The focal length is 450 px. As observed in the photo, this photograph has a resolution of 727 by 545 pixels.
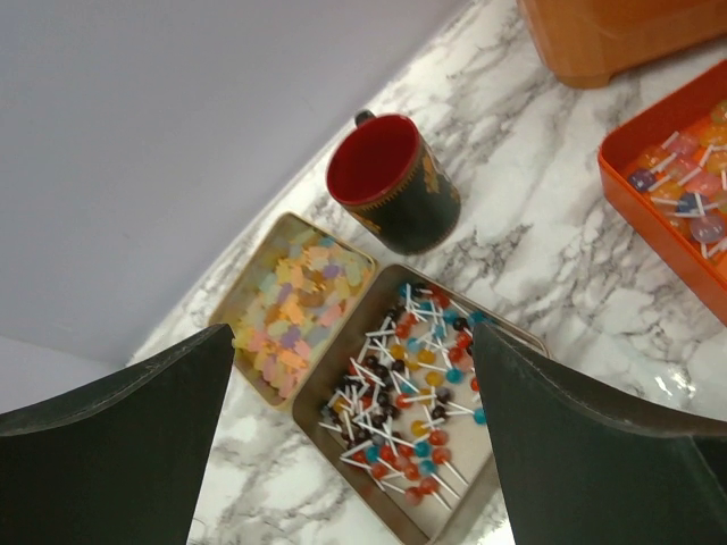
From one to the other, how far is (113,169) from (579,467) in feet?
1.980

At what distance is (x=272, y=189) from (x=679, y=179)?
50.7 cm

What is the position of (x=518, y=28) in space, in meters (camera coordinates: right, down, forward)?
(0.189, -0.310, 0.548)

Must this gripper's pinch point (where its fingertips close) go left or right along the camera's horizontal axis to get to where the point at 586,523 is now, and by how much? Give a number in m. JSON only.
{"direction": "right", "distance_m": 0.042}

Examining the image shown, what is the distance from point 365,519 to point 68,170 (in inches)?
19.83

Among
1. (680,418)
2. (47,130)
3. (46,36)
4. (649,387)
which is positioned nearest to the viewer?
(680,418)

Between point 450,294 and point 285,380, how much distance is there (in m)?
0.218

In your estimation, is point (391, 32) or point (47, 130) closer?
point (47, 130)

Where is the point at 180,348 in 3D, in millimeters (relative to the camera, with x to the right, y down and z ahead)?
(-49, 19, 117)

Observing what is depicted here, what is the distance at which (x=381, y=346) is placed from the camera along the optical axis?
447 mm

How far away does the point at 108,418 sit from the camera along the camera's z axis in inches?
3.16

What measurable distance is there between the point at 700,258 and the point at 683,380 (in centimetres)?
9.1

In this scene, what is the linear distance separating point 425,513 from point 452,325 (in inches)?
6.50

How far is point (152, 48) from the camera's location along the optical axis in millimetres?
482

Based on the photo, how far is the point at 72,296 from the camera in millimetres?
617

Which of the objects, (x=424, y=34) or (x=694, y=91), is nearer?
(x=694, y=91)

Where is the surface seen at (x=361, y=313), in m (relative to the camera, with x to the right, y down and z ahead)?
(-0.005, 0.036, 0.447)

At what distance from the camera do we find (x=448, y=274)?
0.461 meters

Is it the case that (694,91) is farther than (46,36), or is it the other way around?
(46,36)

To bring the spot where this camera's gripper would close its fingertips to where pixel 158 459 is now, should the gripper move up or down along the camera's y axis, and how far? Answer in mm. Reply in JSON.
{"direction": "down", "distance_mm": 22}

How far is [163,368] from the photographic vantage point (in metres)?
0.103

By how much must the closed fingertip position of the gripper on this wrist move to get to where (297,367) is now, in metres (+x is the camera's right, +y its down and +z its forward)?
(-0.072, 0.082, 0.355)

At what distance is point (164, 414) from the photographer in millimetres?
102

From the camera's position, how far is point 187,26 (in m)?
0.485

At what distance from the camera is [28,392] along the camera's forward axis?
0.569 meters

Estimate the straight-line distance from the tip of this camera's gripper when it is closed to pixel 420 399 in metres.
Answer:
0.276

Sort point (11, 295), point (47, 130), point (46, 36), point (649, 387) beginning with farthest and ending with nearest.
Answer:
point (11, 295)
point (47, 130)
point (46, 36)
point (649, 387)
